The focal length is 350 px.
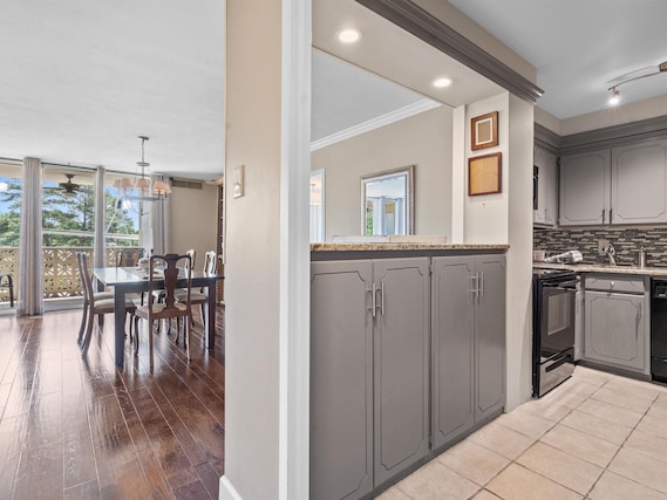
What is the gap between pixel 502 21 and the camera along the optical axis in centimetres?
213

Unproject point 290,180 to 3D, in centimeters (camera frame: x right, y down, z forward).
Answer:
(-14, -23, 115)

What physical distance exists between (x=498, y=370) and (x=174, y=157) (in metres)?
5.45

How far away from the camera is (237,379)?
150 cm

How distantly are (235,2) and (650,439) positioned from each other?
3.24 meters

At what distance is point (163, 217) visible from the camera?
688cm

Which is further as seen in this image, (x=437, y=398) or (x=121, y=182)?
(x=121, y=182)

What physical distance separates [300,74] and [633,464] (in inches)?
98.7

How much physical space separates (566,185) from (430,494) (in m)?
3.50

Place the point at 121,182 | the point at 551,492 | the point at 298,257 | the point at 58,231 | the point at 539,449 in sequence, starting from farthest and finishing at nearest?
the point at 58,231 > the point at 121,182 > the point at 539,449 > the point at 551,492 > the point at 298,257

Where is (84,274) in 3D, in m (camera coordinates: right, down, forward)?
(-2.73, 0.27, 3.78)

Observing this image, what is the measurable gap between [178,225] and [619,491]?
7.35 metres

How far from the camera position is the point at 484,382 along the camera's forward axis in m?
2.22

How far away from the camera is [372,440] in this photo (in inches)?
60.4

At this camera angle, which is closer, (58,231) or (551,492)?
(551,492)

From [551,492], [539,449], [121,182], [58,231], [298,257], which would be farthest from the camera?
[58,231]

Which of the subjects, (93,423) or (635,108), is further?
(635,108)

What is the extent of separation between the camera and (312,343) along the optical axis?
1308 millimetres

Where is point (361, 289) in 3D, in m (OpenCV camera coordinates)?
(0.12, 0.17, 1.47)

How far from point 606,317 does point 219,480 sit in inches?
133

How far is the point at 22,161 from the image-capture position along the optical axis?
222 inches

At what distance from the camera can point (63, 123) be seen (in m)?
4.00

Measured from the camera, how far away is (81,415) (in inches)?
89.6
